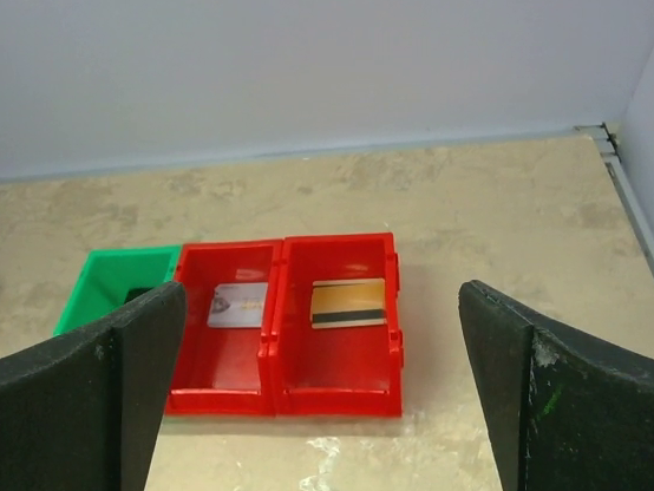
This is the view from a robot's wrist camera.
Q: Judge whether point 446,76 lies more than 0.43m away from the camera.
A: Yes.
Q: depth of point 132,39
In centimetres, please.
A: About 59.9cm.
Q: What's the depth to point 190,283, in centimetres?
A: About 52.8cm.
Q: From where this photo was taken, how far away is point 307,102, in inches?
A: About 26.0in.
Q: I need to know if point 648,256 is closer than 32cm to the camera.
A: No.
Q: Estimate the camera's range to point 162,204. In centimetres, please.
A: About 70.0cm.
